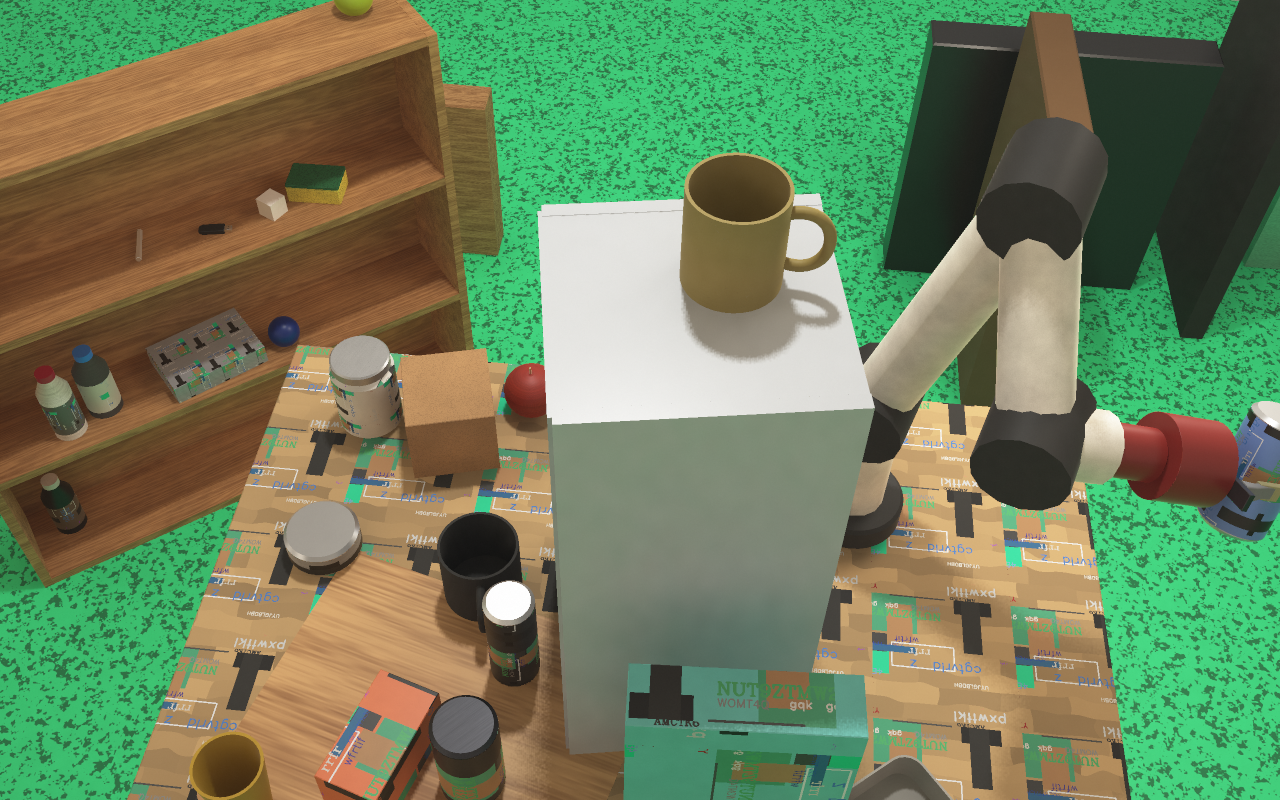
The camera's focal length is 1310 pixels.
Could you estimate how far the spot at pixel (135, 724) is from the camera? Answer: 2.23m.
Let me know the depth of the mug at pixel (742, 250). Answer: The depth is 0.96m.
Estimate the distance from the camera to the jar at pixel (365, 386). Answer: The camera is 1.54m from the jar at pixel (365, 386).
